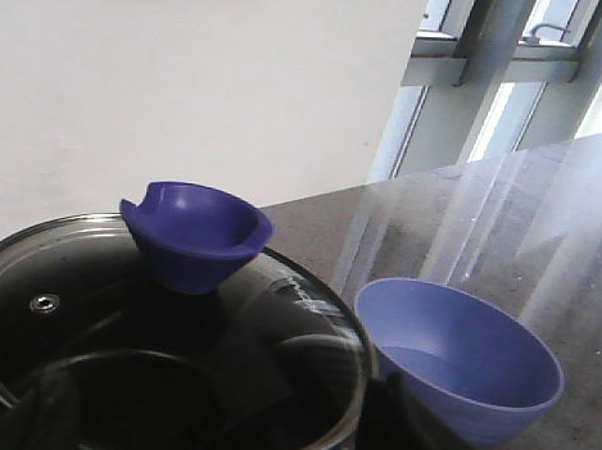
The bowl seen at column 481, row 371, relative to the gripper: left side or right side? right
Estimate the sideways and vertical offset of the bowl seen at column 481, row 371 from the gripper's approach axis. right 20.8 cm, then down 20.1 cm
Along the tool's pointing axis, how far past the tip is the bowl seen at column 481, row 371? 33.4 cm
